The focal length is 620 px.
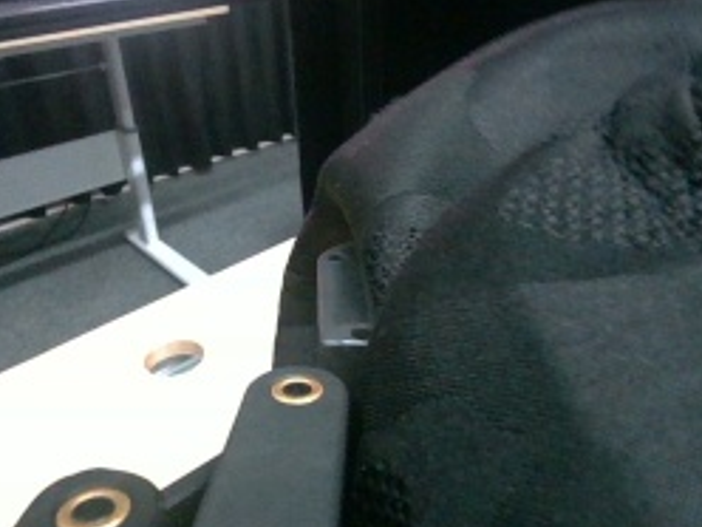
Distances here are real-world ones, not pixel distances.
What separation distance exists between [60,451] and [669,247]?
43.3 centimetres

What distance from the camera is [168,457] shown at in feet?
1.32

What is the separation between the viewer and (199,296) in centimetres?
57.8

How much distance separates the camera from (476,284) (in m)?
0.07

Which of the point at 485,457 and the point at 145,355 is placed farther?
the point at 145,355

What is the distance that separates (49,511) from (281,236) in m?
1.97

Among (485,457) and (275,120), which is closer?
(485,457)

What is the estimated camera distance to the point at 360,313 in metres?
0.10

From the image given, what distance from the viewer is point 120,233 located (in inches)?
80.58

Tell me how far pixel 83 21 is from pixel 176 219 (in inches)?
46.67

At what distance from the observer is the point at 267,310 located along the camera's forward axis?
21.82 inches

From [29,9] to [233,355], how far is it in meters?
0.80

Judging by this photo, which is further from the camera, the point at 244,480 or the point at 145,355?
the point at 145,355

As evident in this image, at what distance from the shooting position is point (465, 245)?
0.07 m

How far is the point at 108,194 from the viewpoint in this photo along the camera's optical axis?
2249 mm

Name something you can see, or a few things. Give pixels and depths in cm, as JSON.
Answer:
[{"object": "cloth", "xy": [624, 355], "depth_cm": 6.2}]

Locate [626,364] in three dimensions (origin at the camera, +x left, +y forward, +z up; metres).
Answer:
(-0.027, 0.062, -0.010)

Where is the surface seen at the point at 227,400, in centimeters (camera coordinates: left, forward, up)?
(9.2, 45.1, -10.2)
